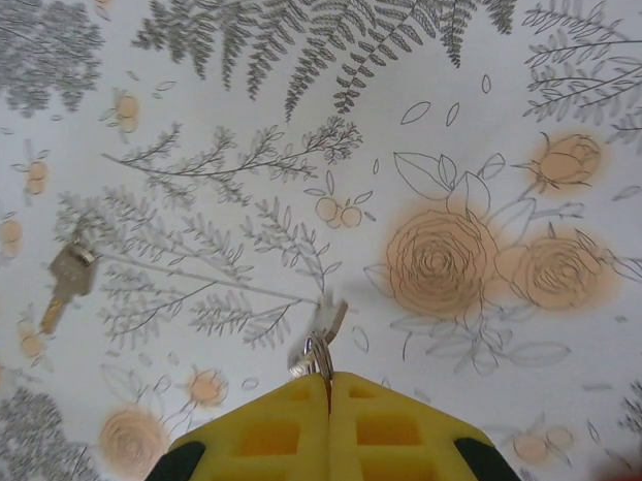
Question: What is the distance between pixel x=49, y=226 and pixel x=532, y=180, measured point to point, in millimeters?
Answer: 221

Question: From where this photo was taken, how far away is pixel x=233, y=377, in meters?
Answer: 0.181

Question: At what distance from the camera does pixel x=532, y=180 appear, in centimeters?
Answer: 14.3

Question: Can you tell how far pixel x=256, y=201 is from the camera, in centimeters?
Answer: 17.2

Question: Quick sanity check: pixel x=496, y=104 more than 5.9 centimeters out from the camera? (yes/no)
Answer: yes

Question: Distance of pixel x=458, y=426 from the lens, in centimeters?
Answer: 6.6

